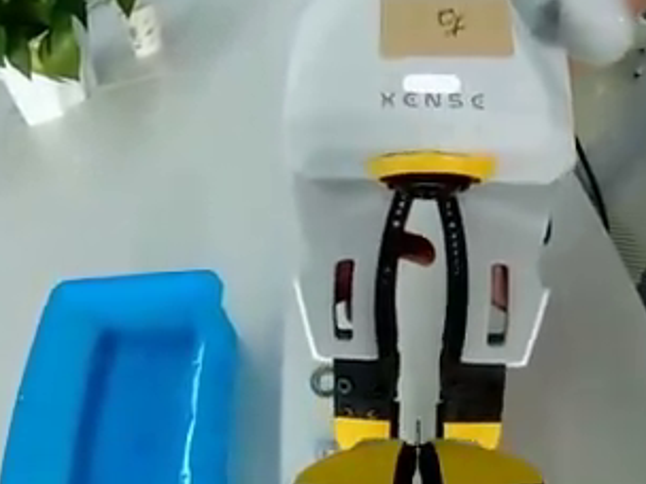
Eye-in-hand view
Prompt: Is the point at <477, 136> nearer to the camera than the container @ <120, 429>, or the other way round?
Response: the point at <477, 136>

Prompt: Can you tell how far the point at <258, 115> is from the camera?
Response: 44.6 centimeters

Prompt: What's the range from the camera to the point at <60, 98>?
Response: 54.2 centimeters

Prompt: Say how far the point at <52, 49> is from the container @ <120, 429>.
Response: 44.5 centimeters

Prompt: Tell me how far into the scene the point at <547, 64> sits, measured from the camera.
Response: 7.5 centimeters

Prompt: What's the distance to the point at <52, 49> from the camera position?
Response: 43.6 centimeters

